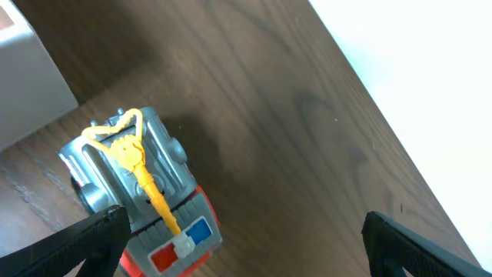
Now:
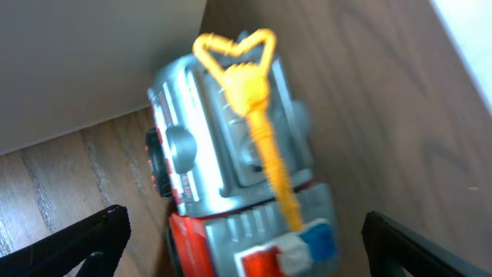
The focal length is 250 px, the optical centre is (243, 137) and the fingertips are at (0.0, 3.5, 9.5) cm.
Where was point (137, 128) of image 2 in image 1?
[45, 144]
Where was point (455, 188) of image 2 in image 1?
[323, 123]
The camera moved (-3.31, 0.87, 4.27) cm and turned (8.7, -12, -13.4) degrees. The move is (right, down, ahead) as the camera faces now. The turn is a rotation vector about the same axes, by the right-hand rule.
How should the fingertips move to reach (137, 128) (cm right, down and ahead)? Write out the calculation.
In image 1: (45, 144)
Lens distortion: small, but the parallax is too slight for a reliable depth
Depth ≈ 13.0 cm
Right of the camera = (x − centre x) × depth ÷ focal length = (137 − 243) × 13.0 ÷ 250 = -5.5 cm
Down from the camera = (y − centre y) × depth ÷ focal length = (128 − 137) × 13.0 ÷ 250 = -0.5 cm
From the fingertips = (right, down, depth) − fingertips = (-5.5, -0.5, 13.0) − (0.0, 3.5, 9.5) = (-5.5, -4.0, 3.5) cm
Between the fingers? no
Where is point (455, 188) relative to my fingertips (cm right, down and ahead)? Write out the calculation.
In image 1: (323, 123)
Lens distortion: small
Corrected for the turn = (323, 123) rotated by (-8.7, 12, 13.4) degrees = (383, 189)
Disparity in x = 383 − 455 = -72 px
Pixels from centre = 383 − 243 = 140 px
Depth = (focal length × move right − pixels from centre × move ahead) ÷ disparity = (250 × (-3.31) − 140 × 4.27) ÷ (-72) = (-827.5 − 597.8) ÷ (-72) = -1425.3 ÷ (-72) = 19.8 cm
Right of the camera ≈ 17.0 cm
Down from the camera ≈ 4.1 cm
From the fingertips = (right, down, depth) − fingertips = (17.0, 4.1, 19.8) − (0.0, 3.5, 9.5) = (17.0, 0.6, 10.3) cm
Between the fingers? no
